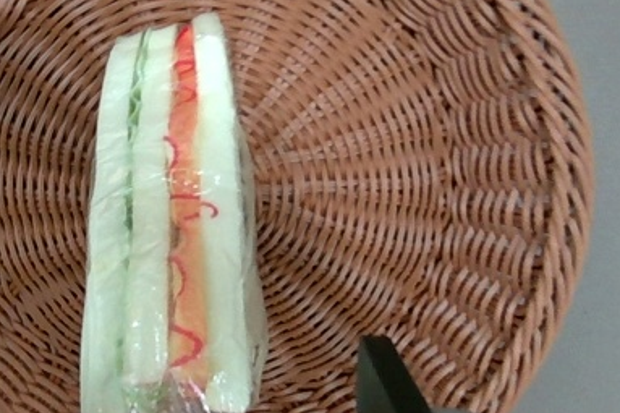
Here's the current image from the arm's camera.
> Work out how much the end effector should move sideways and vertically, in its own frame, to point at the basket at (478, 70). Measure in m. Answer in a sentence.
The alignment correction needed for the basket at (478, 70) in the gripper frame is 0.115 meters right and 0.066 meters up.
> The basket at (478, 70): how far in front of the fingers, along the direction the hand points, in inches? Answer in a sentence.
Along where the gripper points, the separation between its tips and the basket at (478, 70) is 4.0 inches.
